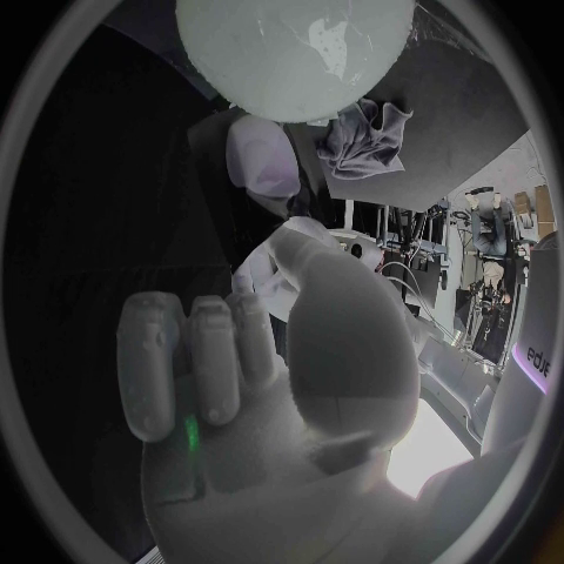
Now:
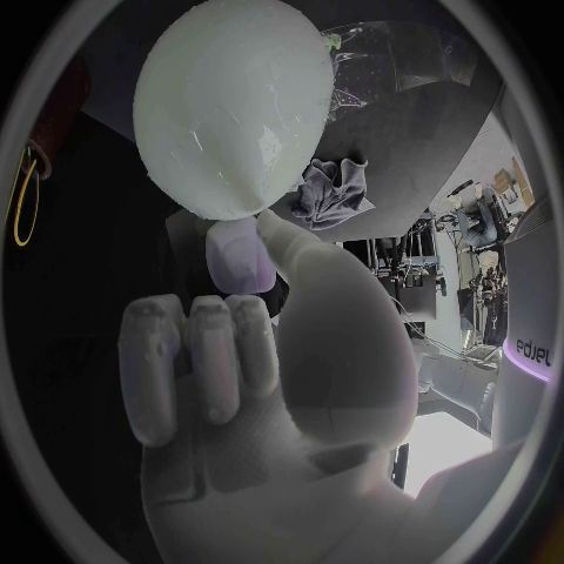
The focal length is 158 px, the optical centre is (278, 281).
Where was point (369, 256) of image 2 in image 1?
[378, 227]
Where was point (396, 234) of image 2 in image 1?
[414, 208]
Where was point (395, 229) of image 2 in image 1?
[415, 202]
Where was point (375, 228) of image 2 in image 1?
[397, 194]
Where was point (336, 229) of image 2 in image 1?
[358, 184]
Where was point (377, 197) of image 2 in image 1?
[410, 159]
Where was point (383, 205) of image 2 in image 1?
[414, 170]
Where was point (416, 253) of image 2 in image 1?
[426, 237]
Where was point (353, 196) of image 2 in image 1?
[386, 149]
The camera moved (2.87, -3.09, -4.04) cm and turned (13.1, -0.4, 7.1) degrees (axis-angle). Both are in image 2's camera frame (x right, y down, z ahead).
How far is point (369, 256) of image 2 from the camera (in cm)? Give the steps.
In image 1: (378, 227)
Lens distortion: too large to triangulate
Estimated depth: about 152.8 cm
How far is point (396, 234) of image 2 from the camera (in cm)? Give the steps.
In image 1: (414, 208)
Lens distortion: too large to triangulate
Estimated depth: about 53.2 cm
